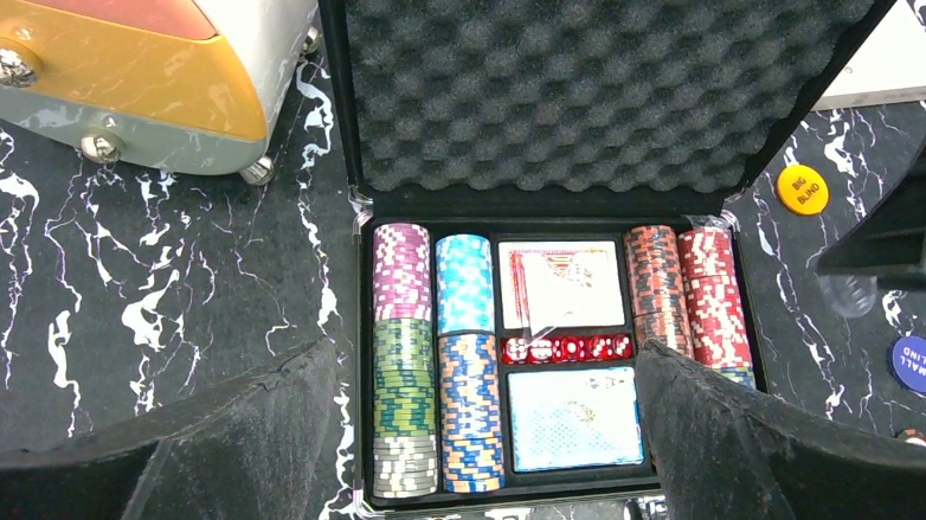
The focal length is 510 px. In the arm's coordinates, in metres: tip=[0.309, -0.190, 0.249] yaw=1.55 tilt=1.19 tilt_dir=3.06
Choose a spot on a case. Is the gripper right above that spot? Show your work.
Case: at (555, 121)
Spot straight below the gripper: (441, 405)
Gap right in the image ≈ 0.063 m
Gap up in the image ≈ 0.175 m
Image right, in the arm's axes = (cos(yaw), sin(yaw)) = (cos(1.55), sin(1.55)) = (0.021, 1.000)
Image up, in the arm's axes = (-sin(yaw), cos(yaw)) = (-1.000, 0.021)
Move = gap right * image right + gap up * image up = 0.063 * (0.021, 1.000) + 0.175 * (-1.000, 0.021) = (-0.174, 0.067) m
New position = tip + move = (0.309, -0.190) + (-0.174, 0.067) = (0.135, -0.123) m
Length of the move = sqrt((-0.174)^2 + 0.067^2) = 0.186 m
Lined up (within 0.02 m)? 0.186 >= 0.02, so no
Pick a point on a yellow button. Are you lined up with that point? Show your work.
Yellow button: at (803, 192)
Spot straight below the gripper: (441, 405)
Gap right in the image ≈ 0.321 m
Gap up in the image ≈ 0.195 m
Image right, in the arm's axes = (cos(yaw), sin(yaw)) = (cos(1.55), sin(1.55)) = (0.021, 1.000)
Image up, in the arm's axes = (-sin(yaw), cos(yaw)) = (-1.000, 0.021)
Move = gap right * image right + gap up * image up = 0.321 * (0.021, 1.000) + 0.195 * (-1.000, 0.021) = (-0.188, 0.325) m
New position = tip + move = (0.309, -0.190) + (-0.188, 0.325) = (0.121, 0.135) m
Length of the move = sqrt((-0.188)^2 + 0.325^2) = 0.375 m
Lined up (within 0.02 m)? 0.375 >= 0.02, so no
